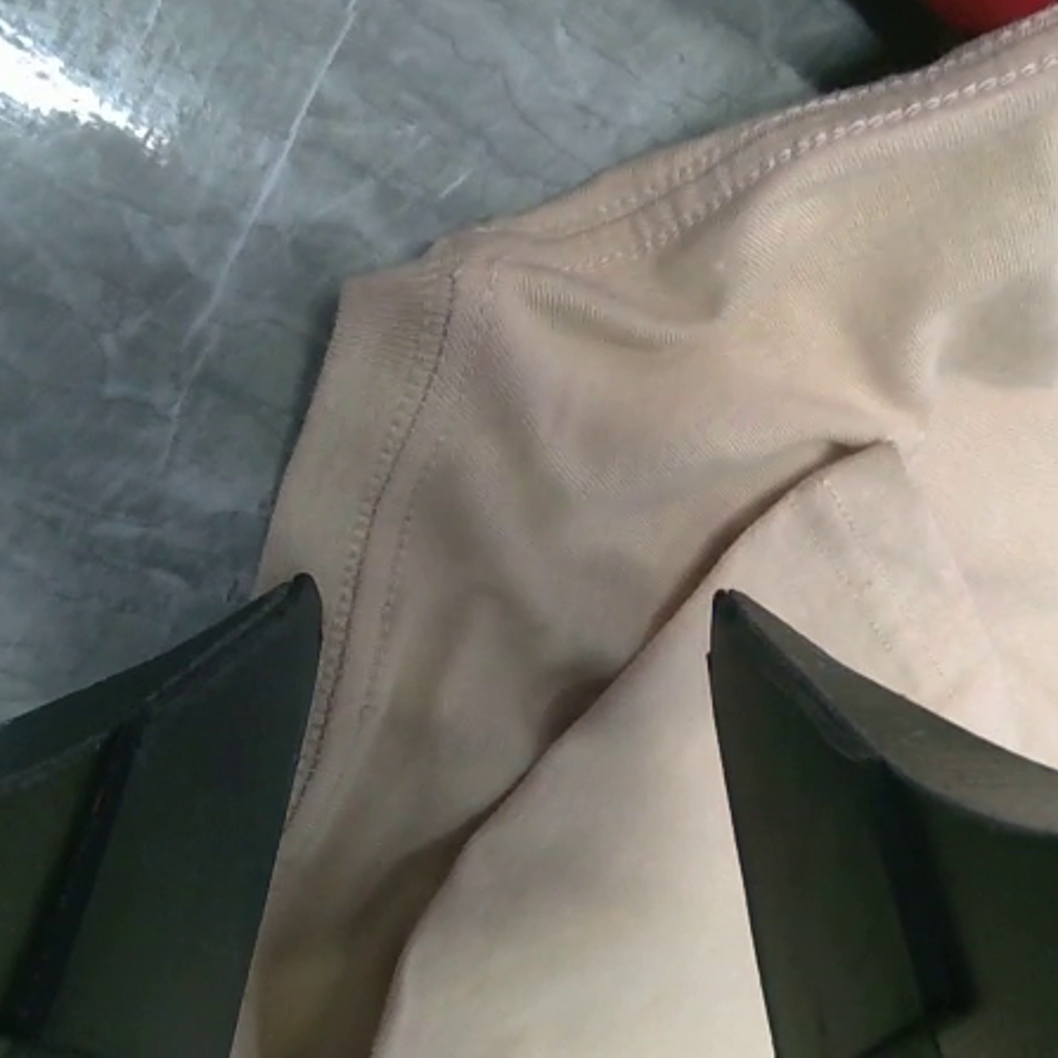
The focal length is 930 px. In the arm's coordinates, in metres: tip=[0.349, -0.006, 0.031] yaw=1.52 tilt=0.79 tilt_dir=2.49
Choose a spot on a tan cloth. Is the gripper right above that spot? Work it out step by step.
Tan cloth: pixel (912, 360)
Spot straight below the gripper: (474, 579)
Offset right in the picture ≈ 0.085 m
Offset up in the picture ≈ 0.036 m
Picture right, in the arm's axes = (cos(yaw), sin(yaw)) = (cos(1.52), sin(1.52)) = (0.051, 0.999)
Picture up, in the arm's axes = (-sin(yaw), cos(yaw)) = (-0.999, 0.051)
Move = offset right * picture right + offset up * picture up = 0.085 * (0.051, 0.999) + 0.036 * (-0.999, 0.051) = (-0.032, 0.087) m
Target = tip + move = (0.349, -0.006) + (-0.032, 0.087) = (0.317, 0.081) m
Length of the move = sqrt((-0.032)^2 + 0.087^2) = 0.093 m
Lined up (within 0.02 m)? 0.093 >= 0.02, so no
